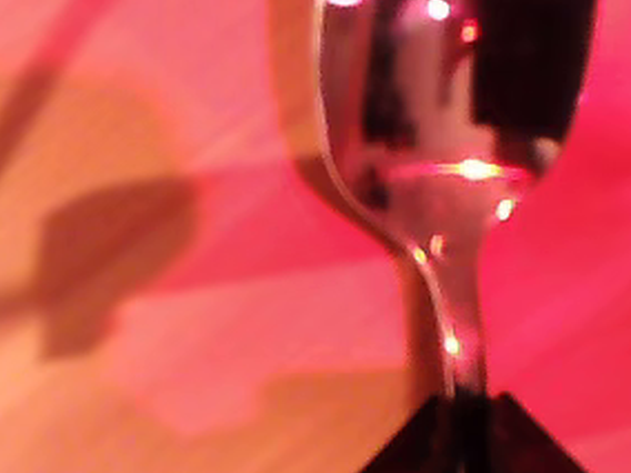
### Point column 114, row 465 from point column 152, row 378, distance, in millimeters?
approx. 13 millimeters

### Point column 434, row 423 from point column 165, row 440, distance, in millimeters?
approx. 45 millimeters

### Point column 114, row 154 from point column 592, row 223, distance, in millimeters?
approx. 71 millimeters

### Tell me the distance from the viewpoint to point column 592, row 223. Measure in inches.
approx. 5.9 inches

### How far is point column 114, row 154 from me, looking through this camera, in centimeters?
approx. 14.3 centimeters

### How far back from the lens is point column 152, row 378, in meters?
approx. 0.148 meters

